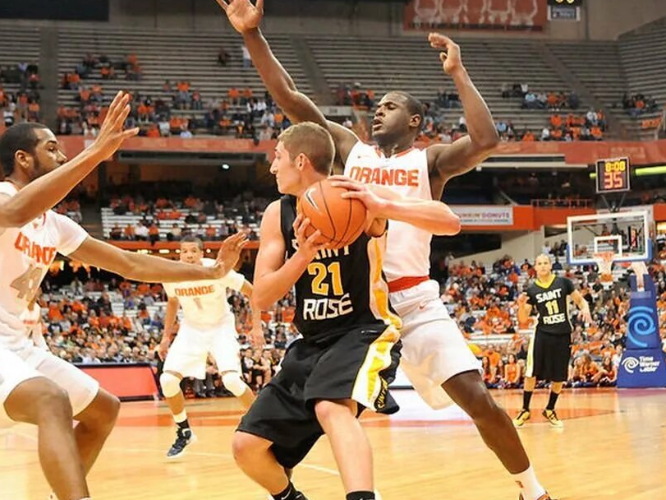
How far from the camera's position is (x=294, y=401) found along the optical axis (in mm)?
4758

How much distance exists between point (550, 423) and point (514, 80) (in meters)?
37.0

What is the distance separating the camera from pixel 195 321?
1150 cm

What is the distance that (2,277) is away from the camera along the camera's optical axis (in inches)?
194

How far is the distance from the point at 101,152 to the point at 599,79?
47.8 meters

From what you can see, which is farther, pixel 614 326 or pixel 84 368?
pixel 614 326

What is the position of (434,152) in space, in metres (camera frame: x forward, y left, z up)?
(5.66, -0.53, 0.51)

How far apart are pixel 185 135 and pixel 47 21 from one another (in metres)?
10.1

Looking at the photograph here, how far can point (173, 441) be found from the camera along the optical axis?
1223 cm

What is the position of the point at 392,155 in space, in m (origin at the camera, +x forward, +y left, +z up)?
(5.72, -0.32, 0.50)

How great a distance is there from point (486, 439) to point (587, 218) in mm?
24470

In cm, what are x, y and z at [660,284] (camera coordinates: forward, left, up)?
(3357, -1014, -108)

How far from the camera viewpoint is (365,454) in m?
4.50

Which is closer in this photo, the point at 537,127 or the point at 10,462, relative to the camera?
the point at 10,462

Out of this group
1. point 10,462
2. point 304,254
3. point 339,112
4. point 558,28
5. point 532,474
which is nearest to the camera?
point 304,254

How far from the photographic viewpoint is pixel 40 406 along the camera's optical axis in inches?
178

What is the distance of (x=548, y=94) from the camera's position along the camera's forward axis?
48.2 metres

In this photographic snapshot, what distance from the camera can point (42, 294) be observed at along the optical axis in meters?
35.3

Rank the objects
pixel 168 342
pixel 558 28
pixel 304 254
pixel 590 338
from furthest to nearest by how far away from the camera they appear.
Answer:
pixel 558 28 > pixel 590 338 > pixel 168 342 > pixel 304 254

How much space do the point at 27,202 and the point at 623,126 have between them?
4558 cm

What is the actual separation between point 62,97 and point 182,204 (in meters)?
6.59

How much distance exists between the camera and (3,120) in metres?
39.7

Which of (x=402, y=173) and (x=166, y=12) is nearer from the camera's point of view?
(x=402, y=173)
